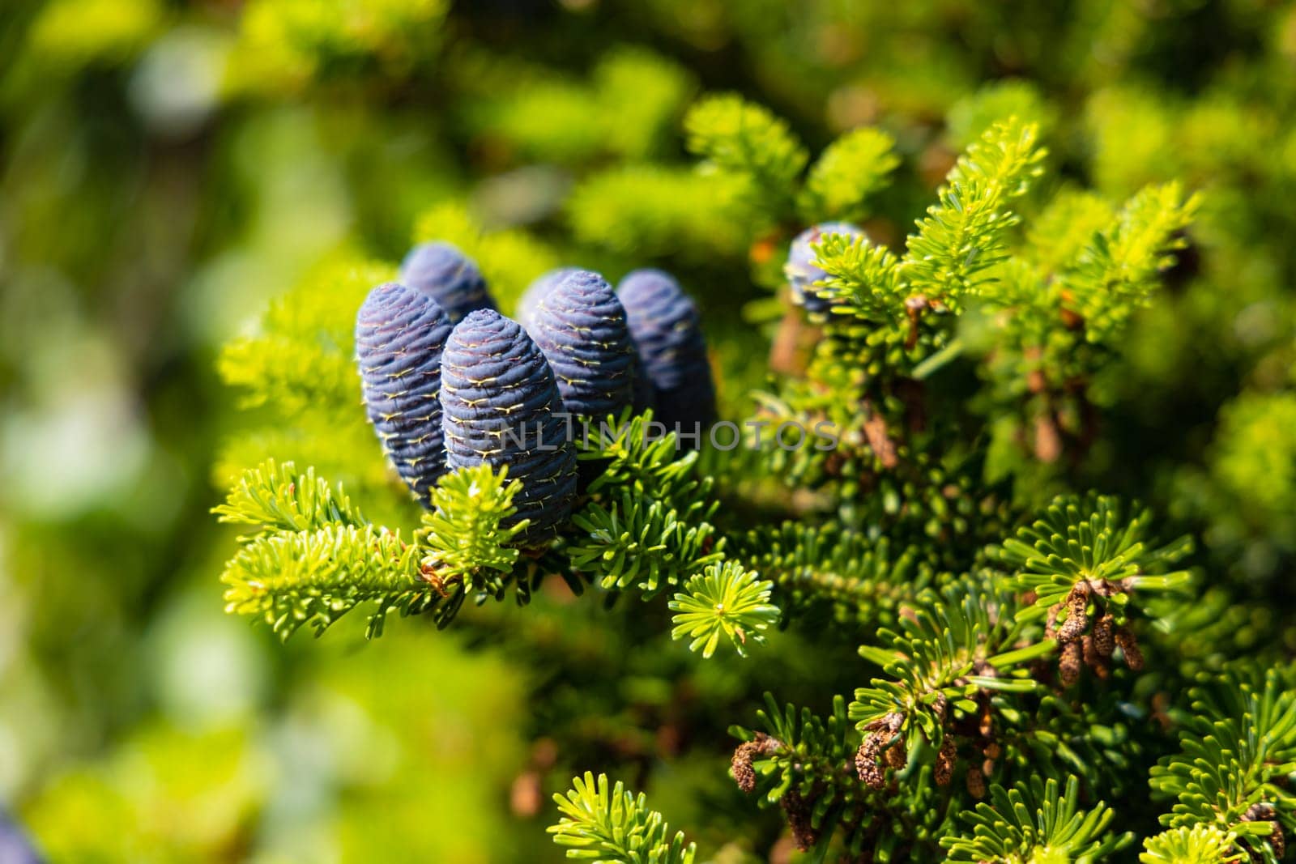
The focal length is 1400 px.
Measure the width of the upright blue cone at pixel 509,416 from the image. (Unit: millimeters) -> ~29 millimeters
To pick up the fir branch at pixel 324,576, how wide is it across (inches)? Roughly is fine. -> ~1 inch
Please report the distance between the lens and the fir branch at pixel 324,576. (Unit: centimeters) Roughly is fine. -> ~31 centimeters
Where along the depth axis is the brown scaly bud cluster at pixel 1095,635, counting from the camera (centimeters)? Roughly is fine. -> ~33 centimeters
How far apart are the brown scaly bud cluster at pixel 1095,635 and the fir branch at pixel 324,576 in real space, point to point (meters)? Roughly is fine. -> ~0.18 meters
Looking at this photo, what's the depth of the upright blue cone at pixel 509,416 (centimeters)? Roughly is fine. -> ~33 centimeters
